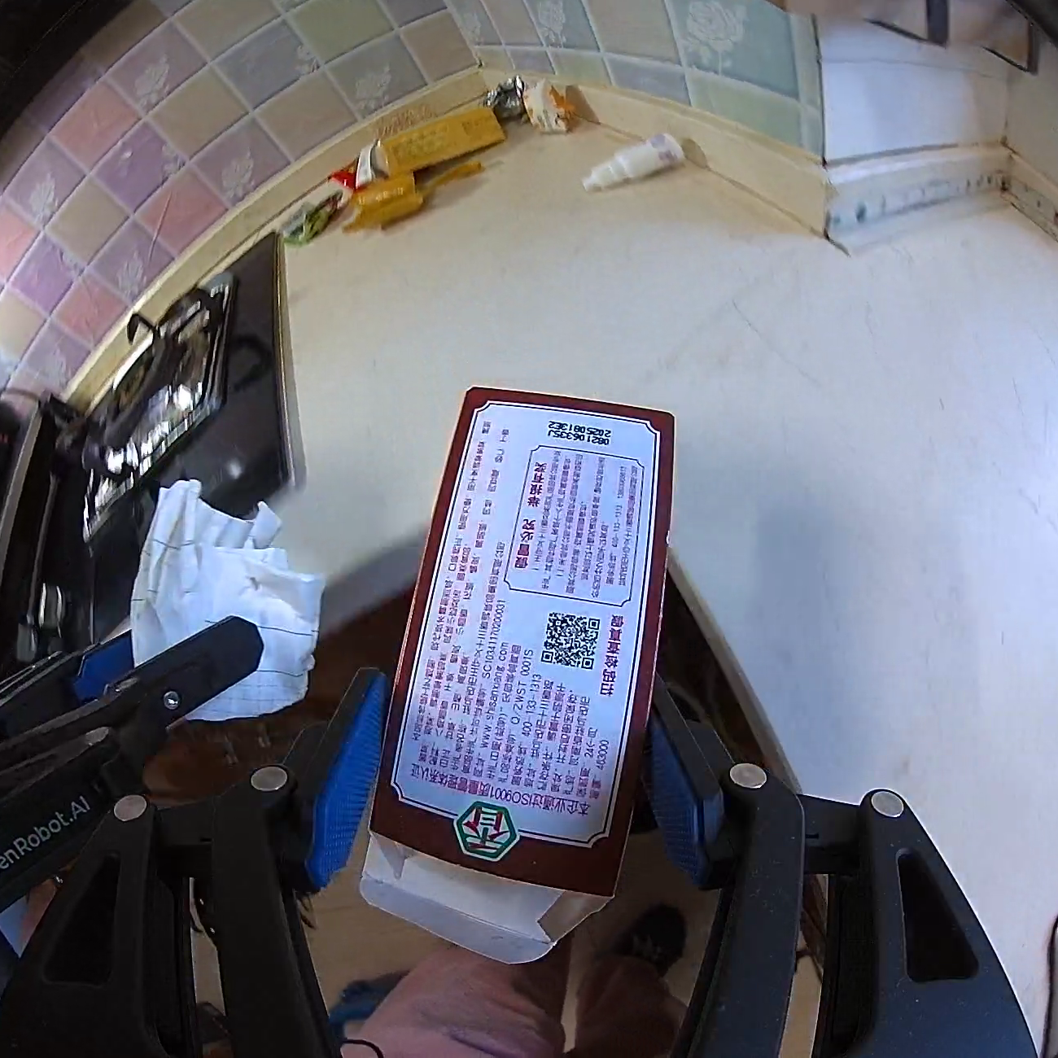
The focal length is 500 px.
1. Is the maroon-bordered box near (533,627) more than 2 cm in width? Answer yes or no.
Yes
2. Find the distance between the maroon-bordered box near (533,627) and the camera.
9.5 cm
